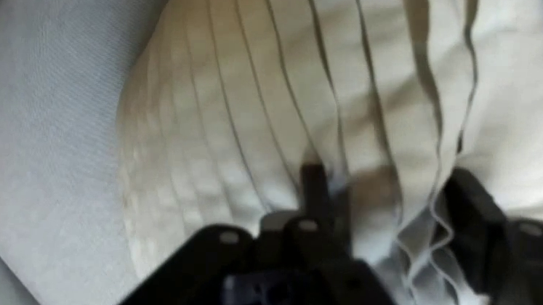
What distance is there between point (x=505, y=163) and point (x=440, y=32) (cm)? Roughly is fine.
Answer: 4 cm or so.
What distance is there between point (x=110, y=146) and point (x=216, y=261) (cm)? Roughly is fine.
Answer: 34 cm or so.
What distance is there between point (x=400, y=74) and point (x=480, y=70) (cm)? Roughly is fine.
Answer: 2 cm or so.
For point (x=480, y=70) and point (x=89, y=84), which is farther from the camera?
Answer: Point (x=89, y=84), it's more distant.
I wonder if point (x=440, y=32) is further away from the camera than point (x=110, y=146). True or false?
Answer: False
depth of point (x=216, y=261)
(in cm) Roughly is fine.
Answer: Maybe 11 cm.
